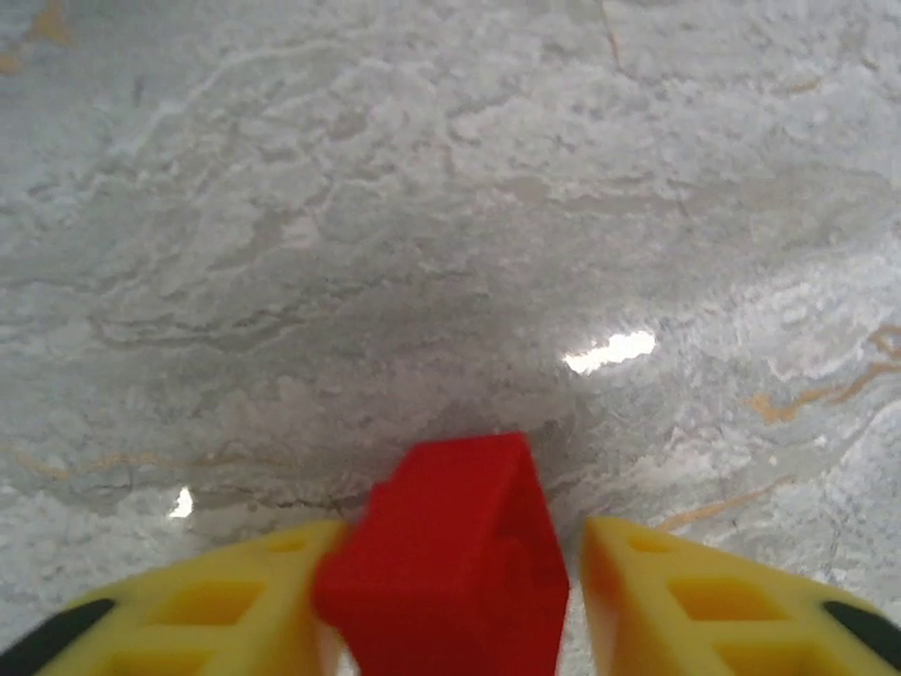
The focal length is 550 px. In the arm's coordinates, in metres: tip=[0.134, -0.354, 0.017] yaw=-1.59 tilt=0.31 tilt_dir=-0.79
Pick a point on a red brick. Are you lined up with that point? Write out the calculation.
Red brick: pixel (444, 571)
Going straight down, the gripper lands at: (465, 546)
Gap right in the picture ≈ -0.008 m
Gap up in the picture ≈ 0.017 m, ignoring height (the point only appears below the landing spot because of the viewpoint)
Picture right, in the arm's axes = (cos(yaw), sin(yaw)) = (cos(-1.59), sin(-1.59)) = (-0.019, -1.000)
Picture up, in the arm's axes = (-sin(yaw), cos(yaw)) = (1.000, -0.019)
Move = gap right × picture right + gap up × picture up = -0.008 × (-0.019, -1.000) + 0.017 × (1.000, -0.019) = (0.017, 0.008) m
New position = tip + move = (0.134, -0.354) + (0.017, 0.008) = (0.151, -0.346) m
Distance to move = √(0.017² + 0.008²) = 0.019 m
Lined up (within 0.02 m)? 0.019 < 0.02, so yes
